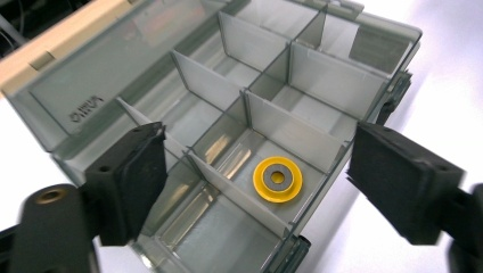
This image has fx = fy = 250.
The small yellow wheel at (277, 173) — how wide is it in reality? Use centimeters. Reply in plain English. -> Approximately 2.9 centimetres.
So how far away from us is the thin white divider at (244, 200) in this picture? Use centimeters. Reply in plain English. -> The thin white divider at (244, 200) sits about 12.5 centimetres away.
